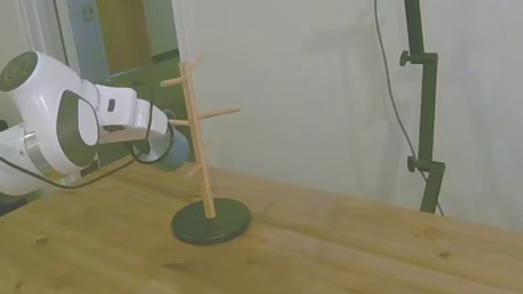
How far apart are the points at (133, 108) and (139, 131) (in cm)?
6.4
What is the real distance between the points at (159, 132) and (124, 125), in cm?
7.2
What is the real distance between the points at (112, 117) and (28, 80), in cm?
15.1
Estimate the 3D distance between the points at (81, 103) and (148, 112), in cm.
11.1
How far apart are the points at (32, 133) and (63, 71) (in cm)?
10.1
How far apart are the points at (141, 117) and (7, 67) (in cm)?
21.1
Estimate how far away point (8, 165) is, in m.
0.702
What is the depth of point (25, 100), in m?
0.691
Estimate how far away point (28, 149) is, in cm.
68.5
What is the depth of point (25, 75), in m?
0.693
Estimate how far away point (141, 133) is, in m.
0.866
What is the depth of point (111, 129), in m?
0.808
